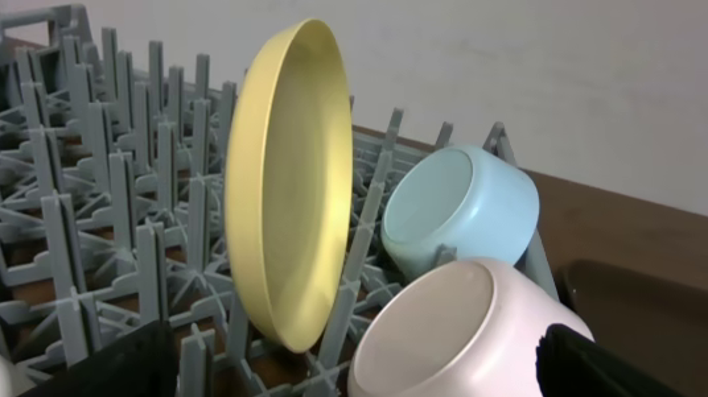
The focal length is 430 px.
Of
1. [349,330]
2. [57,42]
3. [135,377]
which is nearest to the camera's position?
[135,377]

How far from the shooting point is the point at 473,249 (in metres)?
0.27

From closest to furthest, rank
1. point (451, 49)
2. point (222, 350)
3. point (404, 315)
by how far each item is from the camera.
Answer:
point (404, 315) → point (222, 350) → point (451, 49)

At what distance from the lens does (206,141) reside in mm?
409

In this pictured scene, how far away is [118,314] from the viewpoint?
264 mm

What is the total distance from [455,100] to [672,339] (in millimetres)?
363

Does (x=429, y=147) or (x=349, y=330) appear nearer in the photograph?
(x=349, y=330)

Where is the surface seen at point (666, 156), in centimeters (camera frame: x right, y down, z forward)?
(43.5, -5.9, 58.6)

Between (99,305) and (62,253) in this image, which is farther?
(99,305)

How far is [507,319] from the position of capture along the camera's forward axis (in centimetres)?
17.0

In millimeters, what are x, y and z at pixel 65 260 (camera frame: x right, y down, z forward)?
(-162, 35, 241)

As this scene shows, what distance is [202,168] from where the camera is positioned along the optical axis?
1.324 feet

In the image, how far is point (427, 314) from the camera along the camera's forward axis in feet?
0.68

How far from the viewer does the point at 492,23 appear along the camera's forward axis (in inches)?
20.84

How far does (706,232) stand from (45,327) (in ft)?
2.42

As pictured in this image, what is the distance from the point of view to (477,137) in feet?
1.99

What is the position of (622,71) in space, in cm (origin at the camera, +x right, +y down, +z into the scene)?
(34.4, -16.2, 53.8)

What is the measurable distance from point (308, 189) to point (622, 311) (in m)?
0.32

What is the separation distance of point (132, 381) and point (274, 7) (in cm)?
55.4

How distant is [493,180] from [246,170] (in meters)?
0.17

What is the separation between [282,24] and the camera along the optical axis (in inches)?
22.09

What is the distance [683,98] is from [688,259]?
0.686 ft

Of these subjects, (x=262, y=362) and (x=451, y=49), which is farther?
(x=451, y=49)
